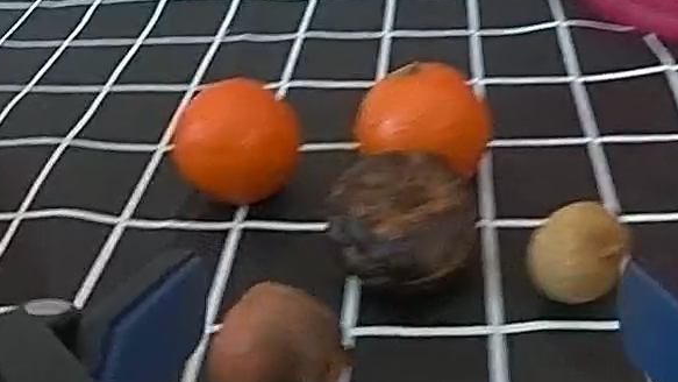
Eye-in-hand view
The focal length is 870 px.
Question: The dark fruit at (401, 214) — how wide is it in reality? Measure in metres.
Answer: 0.039 m

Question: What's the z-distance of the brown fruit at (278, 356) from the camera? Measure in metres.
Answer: 0.180 m

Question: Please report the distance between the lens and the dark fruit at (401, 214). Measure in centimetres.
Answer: 22.7 cm

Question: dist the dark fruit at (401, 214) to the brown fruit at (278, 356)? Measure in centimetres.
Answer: 5.9 cm

